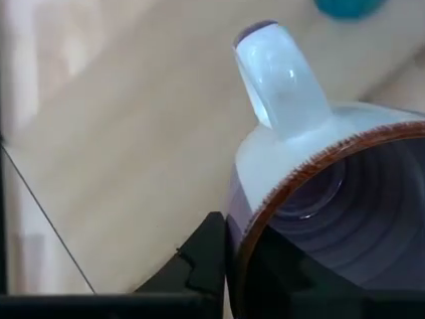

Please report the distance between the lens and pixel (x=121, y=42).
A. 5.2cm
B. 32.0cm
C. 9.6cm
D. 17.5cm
B. 32.0cm
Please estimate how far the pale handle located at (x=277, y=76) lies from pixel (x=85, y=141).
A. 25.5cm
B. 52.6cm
A. 25.5cm
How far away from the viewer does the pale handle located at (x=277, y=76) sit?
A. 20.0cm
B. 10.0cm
B. 10.0cm
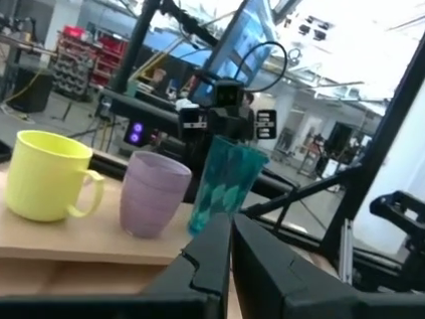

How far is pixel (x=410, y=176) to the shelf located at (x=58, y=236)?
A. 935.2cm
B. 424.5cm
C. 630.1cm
B. 424.5cm
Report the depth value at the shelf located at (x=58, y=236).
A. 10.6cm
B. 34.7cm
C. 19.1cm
B. 34.7cm
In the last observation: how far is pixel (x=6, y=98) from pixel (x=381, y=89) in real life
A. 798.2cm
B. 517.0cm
B. 517.0cm
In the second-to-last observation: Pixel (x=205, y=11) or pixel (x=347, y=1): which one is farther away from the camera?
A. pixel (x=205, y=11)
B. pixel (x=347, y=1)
A. pixel (x=205, y=11)
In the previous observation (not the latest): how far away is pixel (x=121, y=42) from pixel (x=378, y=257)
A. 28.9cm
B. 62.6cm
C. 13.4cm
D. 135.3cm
A. 28.9cm
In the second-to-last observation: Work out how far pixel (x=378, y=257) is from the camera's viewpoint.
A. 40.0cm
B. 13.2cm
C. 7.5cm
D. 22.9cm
B. 13.2cm
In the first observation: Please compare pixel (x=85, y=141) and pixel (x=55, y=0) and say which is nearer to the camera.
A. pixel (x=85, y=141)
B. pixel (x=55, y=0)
A. pixel (x=85, y=141)
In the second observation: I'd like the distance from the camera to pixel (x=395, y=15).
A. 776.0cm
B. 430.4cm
B. 430.4cm
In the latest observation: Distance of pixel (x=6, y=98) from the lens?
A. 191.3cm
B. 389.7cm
B. 389.7cm
